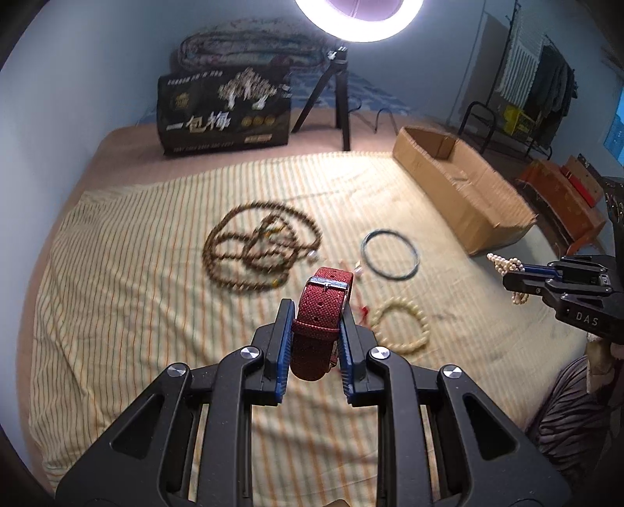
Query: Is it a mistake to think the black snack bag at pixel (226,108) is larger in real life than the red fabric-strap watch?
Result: No.
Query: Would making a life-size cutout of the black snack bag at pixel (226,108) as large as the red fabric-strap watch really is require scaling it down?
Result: Yes.
